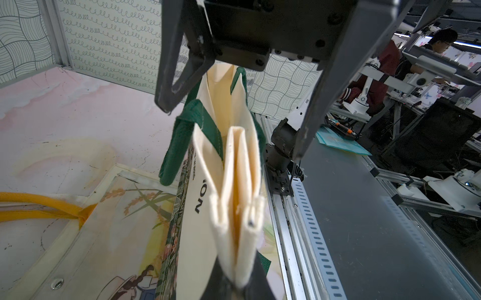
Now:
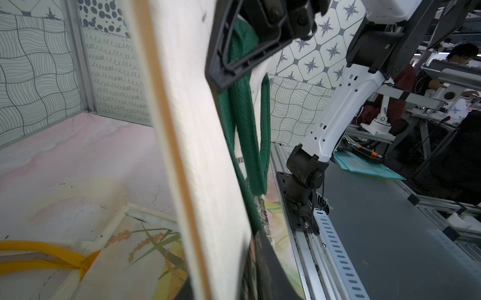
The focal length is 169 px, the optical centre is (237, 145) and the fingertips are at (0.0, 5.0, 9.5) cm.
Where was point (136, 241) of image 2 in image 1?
[130, 198]
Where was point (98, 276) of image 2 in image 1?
[97, 225]
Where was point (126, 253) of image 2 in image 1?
[121, 207]
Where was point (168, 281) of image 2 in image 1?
[161, 230]
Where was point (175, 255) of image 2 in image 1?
[166, 211]
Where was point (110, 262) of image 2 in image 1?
[107, 214]
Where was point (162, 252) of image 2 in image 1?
[154, 208]
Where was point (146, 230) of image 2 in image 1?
[139, 189]
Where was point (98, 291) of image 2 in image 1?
[97, 237]
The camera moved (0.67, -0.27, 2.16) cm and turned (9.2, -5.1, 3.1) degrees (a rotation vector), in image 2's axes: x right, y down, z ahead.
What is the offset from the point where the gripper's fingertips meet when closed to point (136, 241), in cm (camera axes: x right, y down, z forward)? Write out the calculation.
Same point in image 1: (130, 198)
Lens distortion: small
Without the rotation = (130, 198) rotated by (-9.2, 5.1, -3.1) degrees = (147, 232)
Disparity in x = 147 - 136 = 11 px
Pixels from centre = 147 - 237 = -90 px
Depth = (focal length * move right - pixels from centre * move ahead) / disparity = (169 * 0.67 - (-90) * 2.16) / 11 = (113.23 - (-194.4)) / 11 = 307.63 / 11 = 28.0 cm
Right of the camera ≈ -16.7 cm
Down from the camera ≈ 15.0 cm
Offset = (right, down, depth) - fingertips = (-16.7, 15.0, 28.0) - (0.0, 5.0, 9.5) = (-16.7, 10.0, 18.5) cm
Is that point where the fingertips would close? no
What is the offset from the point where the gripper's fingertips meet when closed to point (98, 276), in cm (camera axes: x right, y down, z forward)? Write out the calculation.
Same point in image 1: (97, 225)
Lens distortion: small
Without the rotation = (97, 225) rotated by (-9.2, 5.1, -3.1) degrees = (114, 262)
Disparity in x = 114 - 98 = 16 px
Pixels from centre = 114 - 237 = -123 px
Depth = (focal length * move right - pixels from centre * move ahead) / disparity = (169 * 0.67 - (-123) * 2.16) / 16 = (113.23 - (-265.68)) / 16 = 378.91 / 16 = 23.7 cm
Right of the camera ≈ -19.4 cm
Down from the camera ≈ 17.3 cm
Offset = (right, down, depth) - fingertips = (-19.4, 17.3, 23.7) - (0.0, 5.0, 9.5) = (-19.4, 12.3, 14.2) cm
Is that point where the fingertips would close? no
